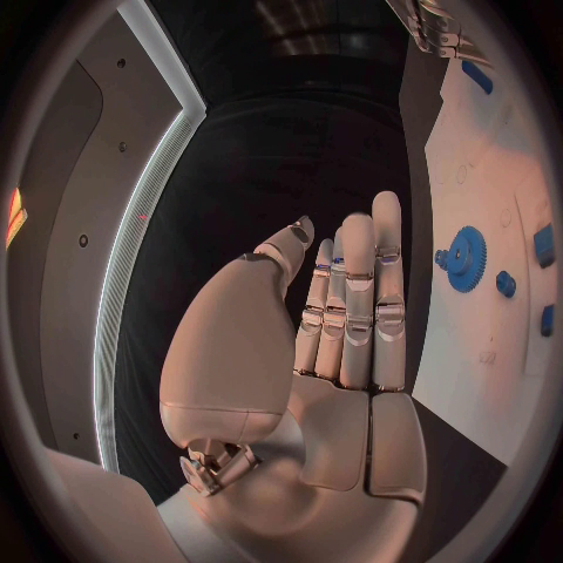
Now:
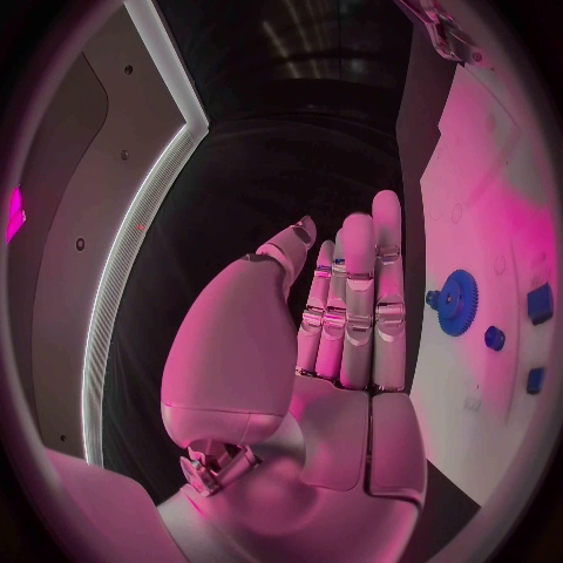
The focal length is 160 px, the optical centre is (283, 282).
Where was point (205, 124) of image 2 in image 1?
[203, 108]
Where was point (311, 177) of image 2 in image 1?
[313, 152]
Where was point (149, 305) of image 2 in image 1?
[155, 292]
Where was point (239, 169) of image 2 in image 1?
[240, 149]
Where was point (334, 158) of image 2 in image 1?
[337, 133]
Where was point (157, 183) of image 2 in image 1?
[157, 171]
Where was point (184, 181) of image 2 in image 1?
[184, 166]
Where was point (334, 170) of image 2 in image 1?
[337, 145]
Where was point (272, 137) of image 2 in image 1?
[272, 115]
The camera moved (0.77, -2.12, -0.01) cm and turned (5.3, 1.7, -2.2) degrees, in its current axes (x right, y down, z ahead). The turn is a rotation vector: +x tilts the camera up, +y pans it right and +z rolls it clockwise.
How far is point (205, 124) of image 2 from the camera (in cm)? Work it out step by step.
Same point in image 1: (203, 108)
Lens distortion: too large to triangulate
Estimated depth ≈ 119.7 cm
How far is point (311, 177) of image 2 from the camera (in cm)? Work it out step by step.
Same point in image 1: (313, 152)
Lens distortion: too large to triangulate
Estimated depth ≈ 77.8 cm
